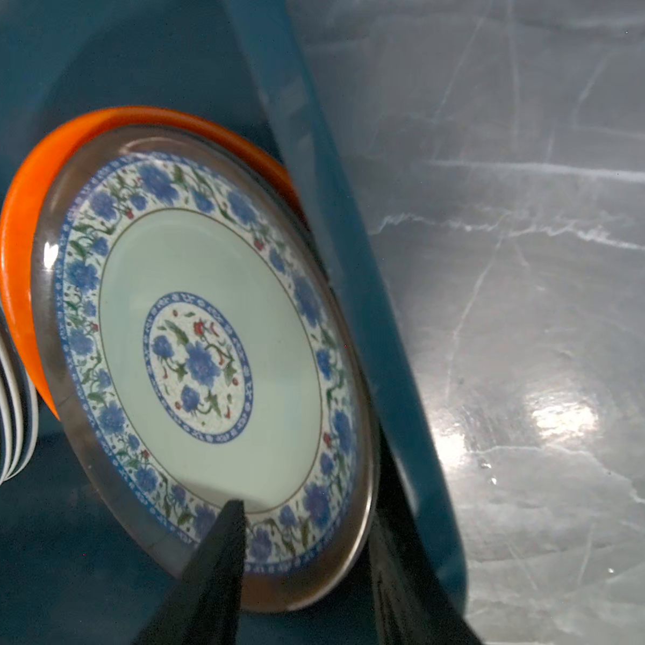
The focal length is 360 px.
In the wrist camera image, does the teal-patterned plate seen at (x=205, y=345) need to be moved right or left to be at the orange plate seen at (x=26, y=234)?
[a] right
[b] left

b

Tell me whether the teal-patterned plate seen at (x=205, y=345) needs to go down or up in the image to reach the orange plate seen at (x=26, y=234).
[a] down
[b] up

b

